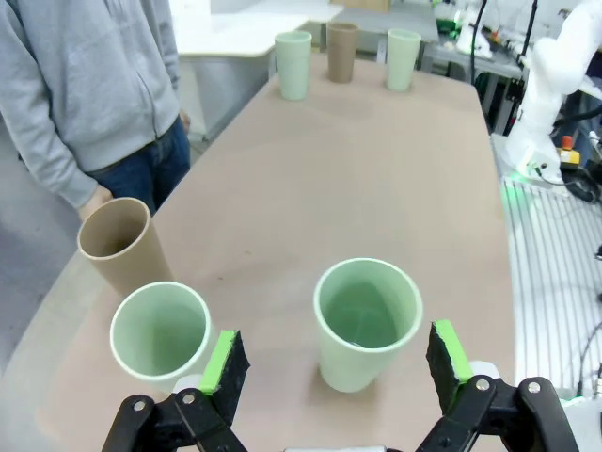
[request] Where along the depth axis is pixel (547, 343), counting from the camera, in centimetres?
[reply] 52.9 centimetres
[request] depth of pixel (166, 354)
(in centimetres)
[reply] 31.9 centimetres
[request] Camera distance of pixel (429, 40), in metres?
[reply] 1.579 metres
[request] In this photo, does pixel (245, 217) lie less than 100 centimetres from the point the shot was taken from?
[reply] yes
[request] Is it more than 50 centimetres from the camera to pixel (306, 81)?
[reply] yes
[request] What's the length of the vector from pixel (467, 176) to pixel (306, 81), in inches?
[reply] 17.7 inches
